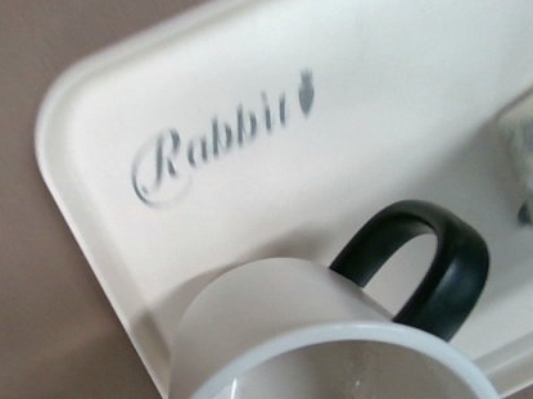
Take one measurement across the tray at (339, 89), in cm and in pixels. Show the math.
Real size: about 21.0 cm
Opposite edges: (44, 177), (513, 173)
Size in the image = sqrt((513 - 44)^2 + (177 - 173)^2) = 469 px
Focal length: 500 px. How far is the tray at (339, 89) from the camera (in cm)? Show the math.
Depth = focal length * real size / size in the image = 500 * 21.0 / 469 = 22.4 cm
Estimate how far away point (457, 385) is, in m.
0.133
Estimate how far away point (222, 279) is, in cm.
21.0
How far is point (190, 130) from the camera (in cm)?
20.4
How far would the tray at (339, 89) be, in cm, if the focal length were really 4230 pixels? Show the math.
Depth = focal length * real size / size in the image = 4230 * 21.0 / 469 = 189.4 cm
